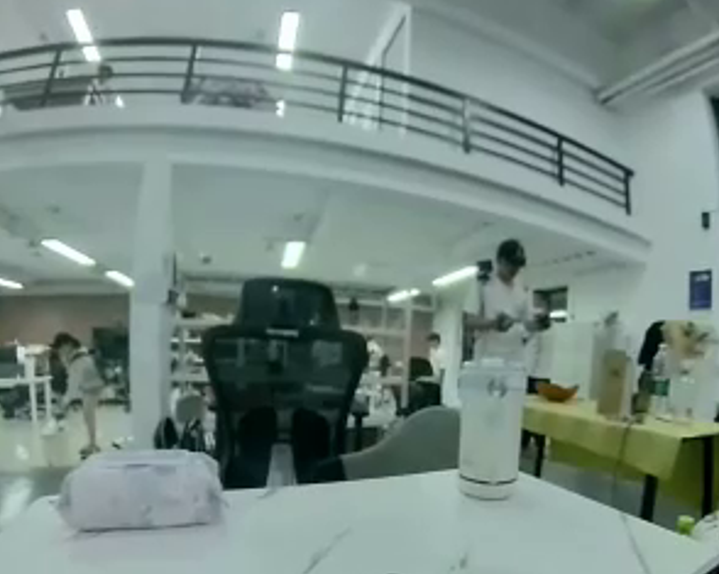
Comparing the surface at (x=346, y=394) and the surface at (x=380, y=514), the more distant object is the surface at (x=346, y=394).
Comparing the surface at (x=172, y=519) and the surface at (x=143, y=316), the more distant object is the surface at (x=143, y=316).
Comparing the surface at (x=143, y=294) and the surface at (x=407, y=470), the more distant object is the surface at (x=143, y=294).
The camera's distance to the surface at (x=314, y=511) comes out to 372 millimetres.
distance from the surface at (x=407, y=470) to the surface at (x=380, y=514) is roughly 722 millimetres
